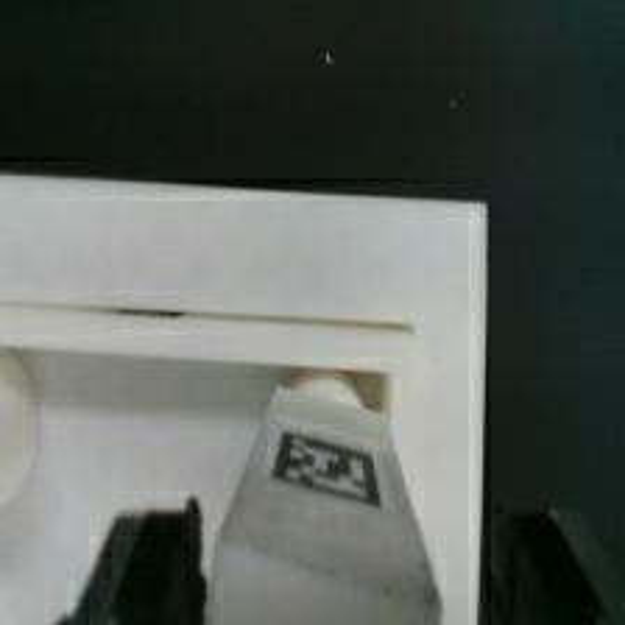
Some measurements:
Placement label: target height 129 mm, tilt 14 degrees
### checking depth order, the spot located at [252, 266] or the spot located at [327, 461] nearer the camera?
the spot located at [327, 461]

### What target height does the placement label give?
129 mm

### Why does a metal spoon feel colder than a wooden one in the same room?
Metal conducts heat away from your hand faster than wood does, so it feels colder.

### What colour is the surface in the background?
The background surface is very dark, almost black.

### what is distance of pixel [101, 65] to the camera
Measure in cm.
15.1 cm

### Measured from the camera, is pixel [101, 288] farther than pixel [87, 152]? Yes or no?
no

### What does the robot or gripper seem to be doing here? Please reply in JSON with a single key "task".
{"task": "handling or placing a pale tapered part at the corner of a white panel"}

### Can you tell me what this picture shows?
A close-up view shows a pale tapered object bearing a black-and-white square marker, at the inside corner of a white panel with a raised rim, with blurry dark gripper fingers at the bottom edge.

